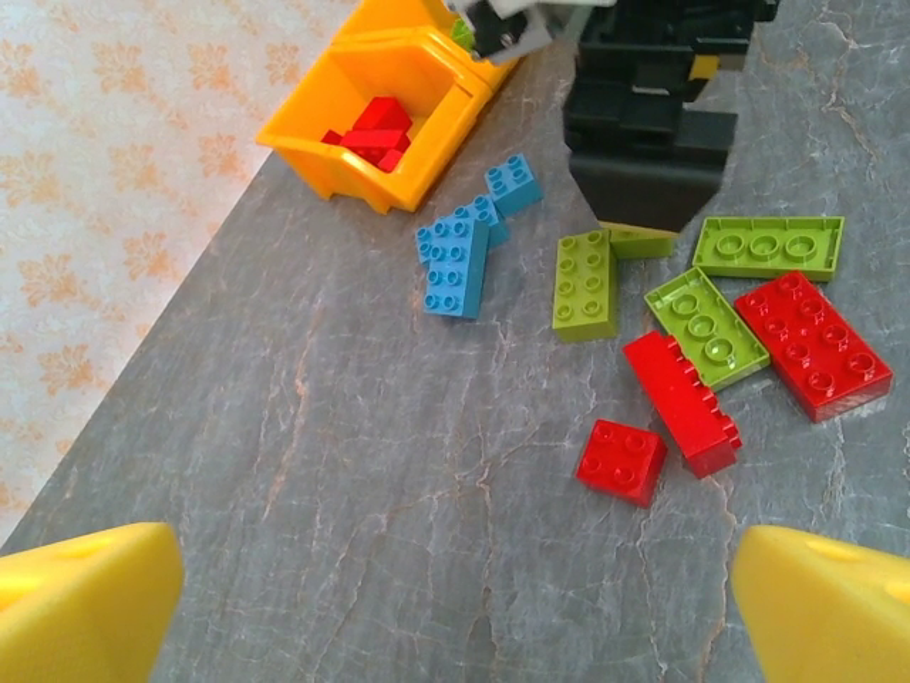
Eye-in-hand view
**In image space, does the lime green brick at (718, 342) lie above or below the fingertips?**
The lime green brick at (718, 342) appears above the fingertips in the camera image.

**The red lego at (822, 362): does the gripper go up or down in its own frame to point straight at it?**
Shift down.

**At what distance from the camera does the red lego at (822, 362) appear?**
Maybe 0.238 metres.

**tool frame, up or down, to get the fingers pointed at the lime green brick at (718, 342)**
Move the gripper down.

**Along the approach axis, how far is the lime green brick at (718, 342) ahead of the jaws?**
Roughly 0.178 metres.

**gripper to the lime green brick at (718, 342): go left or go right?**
My answer: right.

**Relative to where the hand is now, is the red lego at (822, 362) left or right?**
right

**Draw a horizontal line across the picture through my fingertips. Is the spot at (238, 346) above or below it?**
In the picture, the spot at (238, 346) is above the fingertips.

